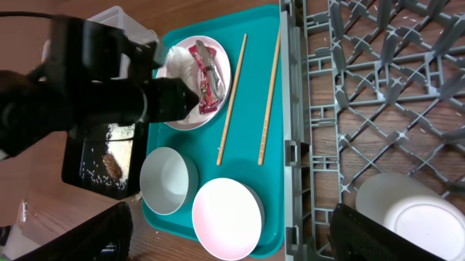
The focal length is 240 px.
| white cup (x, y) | (407,217) |
